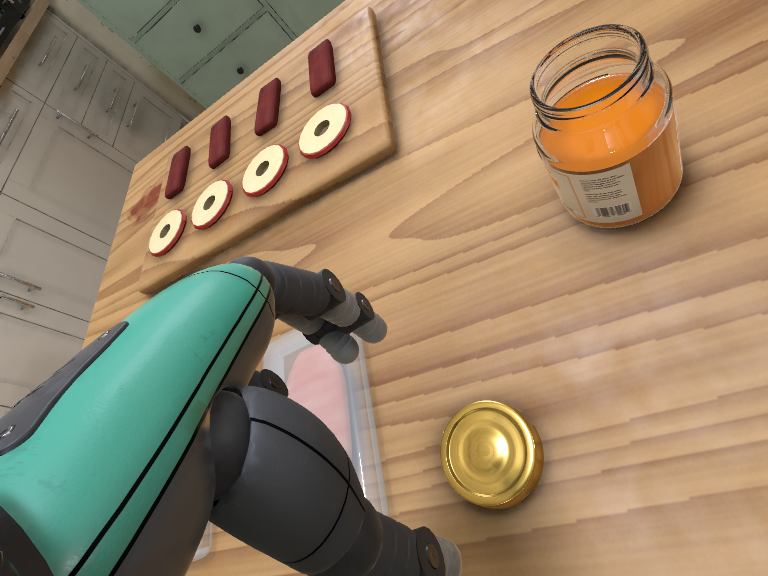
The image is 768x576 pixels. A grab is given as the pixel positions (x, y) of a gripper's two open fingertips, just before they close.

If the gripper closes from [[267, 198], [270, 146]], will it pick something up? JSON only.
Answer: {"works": true}

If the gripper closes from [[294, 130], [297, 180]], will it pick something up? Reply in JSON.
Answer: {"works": false, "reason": "misses"}

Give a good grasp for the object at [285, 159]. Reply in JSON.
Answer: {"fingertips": [[243, 202], [291, 142]]}

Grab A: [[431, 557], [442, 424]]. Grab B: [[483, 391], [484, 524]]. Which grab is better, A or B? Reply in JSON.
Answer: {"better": "B", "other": "slips"}

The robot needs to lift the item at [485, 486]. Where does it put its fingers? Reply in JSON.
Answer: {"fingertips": [[472, 523], [511, 389]]}

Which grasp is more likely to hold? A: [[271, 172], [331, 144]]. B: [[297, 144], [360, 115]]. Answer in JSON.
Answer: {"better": "B", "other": "finger_hits_object"}

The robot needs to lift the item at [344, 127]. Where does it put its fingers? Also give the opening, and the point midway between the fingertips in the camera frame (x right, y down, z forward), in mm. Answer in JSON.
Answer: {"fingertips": [[298, 163], [355, 102]], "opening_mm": 90, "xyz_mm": [-62, -168, 500]}

